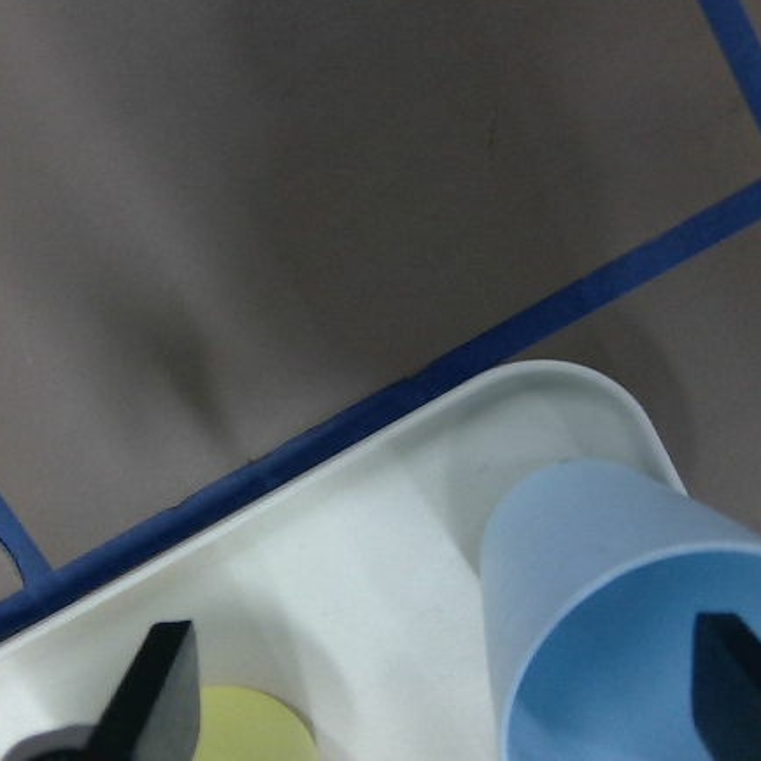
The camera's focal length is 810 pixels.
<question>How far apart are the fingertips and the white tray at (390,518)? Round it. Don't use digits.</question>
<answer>seven centimetres</answer>
